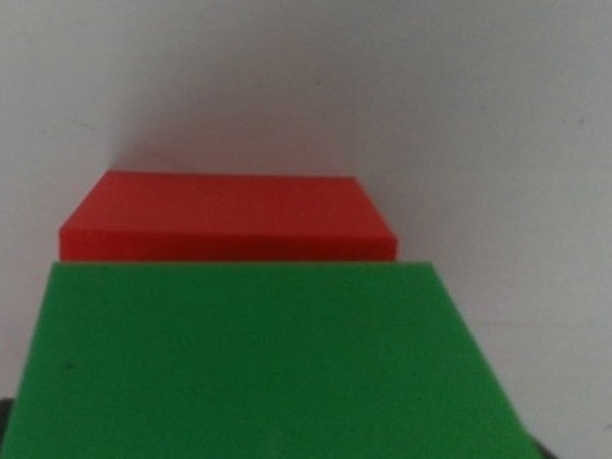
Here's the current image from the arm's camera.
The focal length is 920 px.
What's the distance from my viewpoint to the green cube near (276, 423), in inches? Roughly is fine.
3
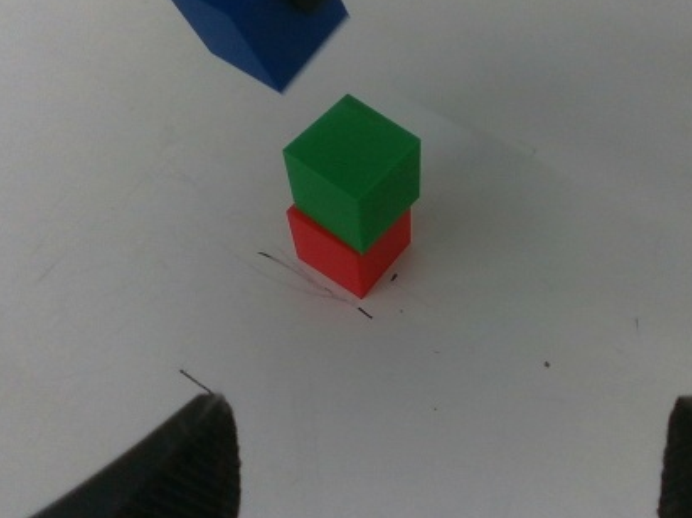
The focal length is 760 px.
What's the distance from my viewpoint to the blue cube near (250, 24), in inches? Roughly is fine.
11
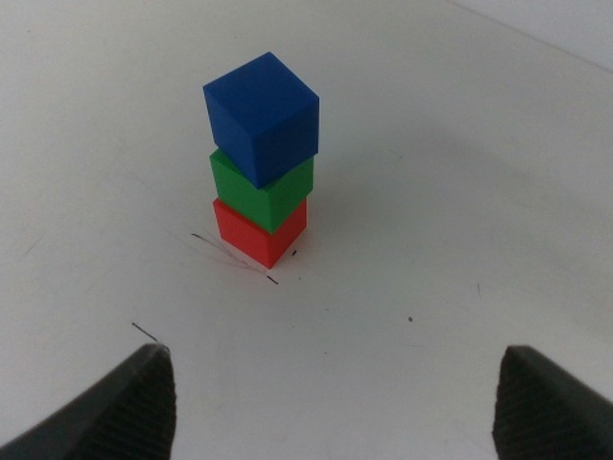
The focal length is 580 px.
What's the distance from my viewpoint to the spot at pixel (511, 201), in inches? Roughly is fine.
19
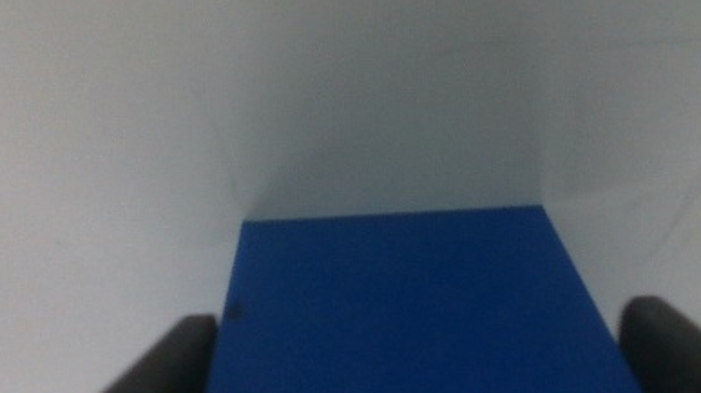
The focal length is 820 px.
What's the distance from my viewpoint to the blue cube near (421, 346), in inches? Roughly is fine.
4
